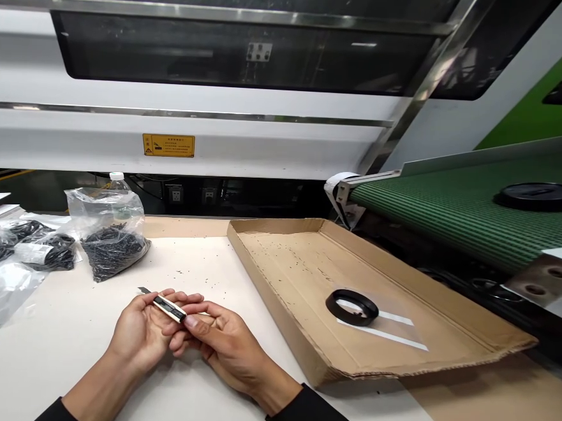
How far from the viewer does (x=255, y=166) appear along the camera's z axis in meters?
0.65

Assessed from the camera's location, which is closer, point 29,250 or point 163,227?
point 29,250

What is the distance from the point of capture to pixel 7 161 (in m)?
0.37

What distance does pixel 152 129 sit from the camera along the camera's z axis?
47.5 cm

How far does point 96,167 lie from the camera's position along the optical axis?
494 mm

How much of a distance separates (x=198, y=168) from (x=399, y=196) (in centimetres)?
49.4

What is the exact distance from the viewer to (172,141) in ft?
1.70

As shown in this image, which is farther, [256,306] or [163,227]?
[163,227]

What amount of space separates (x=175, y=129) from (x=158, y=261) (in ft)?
1.53

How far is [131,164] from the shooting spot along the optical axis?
51.1 cm

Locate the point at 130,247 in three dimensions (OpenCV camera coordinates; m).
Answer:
(-0.302, 0.103, 0.343)

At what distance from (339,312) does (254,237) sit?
0.29 metres

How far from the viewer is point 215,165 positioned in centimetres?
61.1

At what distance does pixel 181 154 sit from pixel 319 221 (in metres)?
0.50

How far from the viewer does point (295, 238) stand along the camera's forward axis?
26.12 inches

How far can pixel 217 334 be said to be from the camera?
22.7 cm

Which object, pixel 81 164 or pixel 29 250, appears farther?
pixel 81 164

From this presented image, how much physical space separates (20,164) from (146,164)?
418 mm

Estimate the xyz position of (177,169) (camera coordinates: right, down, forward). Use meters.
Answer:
(-0.311, -0.177, 0.580)

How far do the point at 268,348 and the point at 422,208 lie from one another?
0.40 meters

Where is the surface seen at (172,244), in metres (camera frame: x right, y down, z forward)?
(-0.280, 0.122, 0.483)
